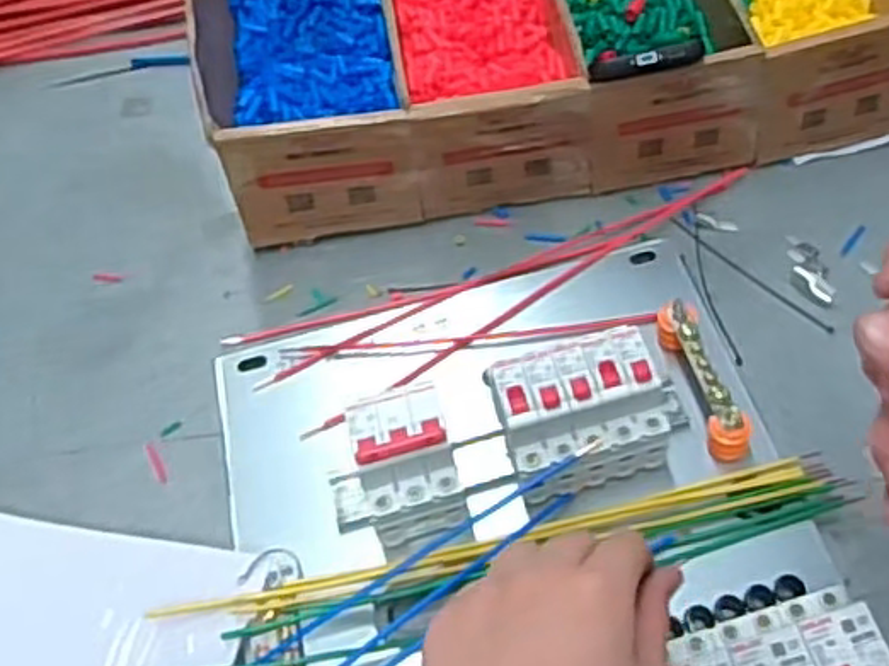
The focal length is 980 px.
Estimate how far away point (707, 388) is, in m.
0.60
